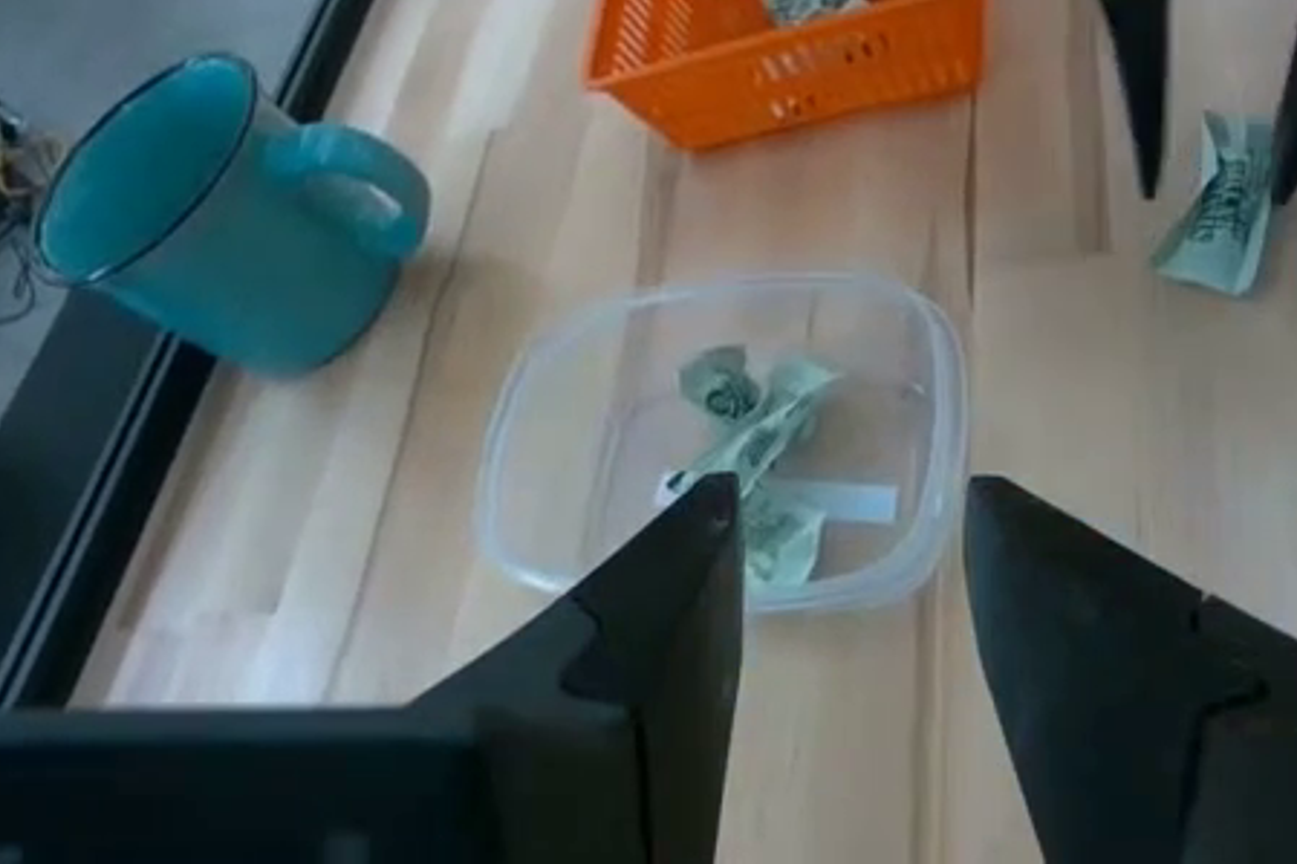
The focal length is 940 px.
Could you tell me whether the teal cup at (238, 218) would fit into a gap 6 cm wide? No
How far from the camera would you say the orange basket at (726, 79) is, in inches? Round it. Relative to the camera, the orange basket at (726, 79) sits at a depth of 13 in.
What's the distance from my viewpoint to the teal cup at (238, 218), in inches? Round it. The estimated depth of the teal cup at (238, 218) from the camera is 14 in.
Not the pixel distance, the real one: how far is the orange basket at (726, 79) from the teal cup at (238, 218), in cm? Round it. The direct distance between the orange basket at (726, 79) and the teal cup at (238, 218) works out to 19 cm.
